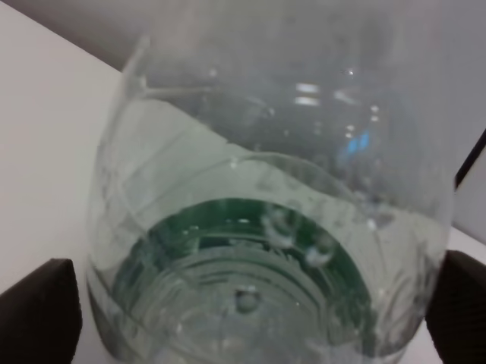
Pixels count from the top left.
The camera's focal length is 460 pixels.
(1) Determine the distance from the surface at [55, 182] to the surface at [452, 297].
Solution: 0.171 m
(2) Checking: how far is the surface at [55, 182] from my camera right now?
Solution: 0.208 m
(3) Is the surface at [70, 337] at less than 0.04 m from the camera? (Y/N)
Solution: N
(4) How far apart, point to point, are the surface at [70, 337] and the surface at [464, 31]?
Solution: 0.184 m
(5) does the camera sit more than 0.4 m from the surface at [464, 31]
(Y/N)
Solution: N
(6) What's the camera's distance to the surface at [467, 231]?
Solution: 0.240 m
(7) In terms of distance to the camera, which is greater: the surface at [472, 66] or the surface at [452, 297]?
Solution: the surface at [472, 66]
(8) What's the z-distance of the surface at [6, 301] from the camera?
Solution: 0.094 m
